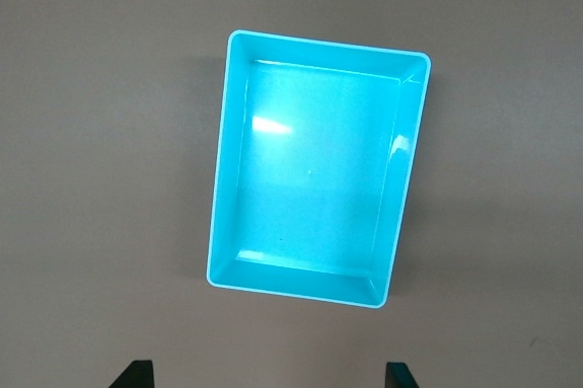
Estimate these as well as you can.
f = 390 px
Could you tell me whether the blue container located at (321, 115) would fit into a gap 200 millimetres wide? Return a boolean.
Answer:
False
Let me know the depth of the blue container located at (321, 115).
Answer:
~573 millimetres
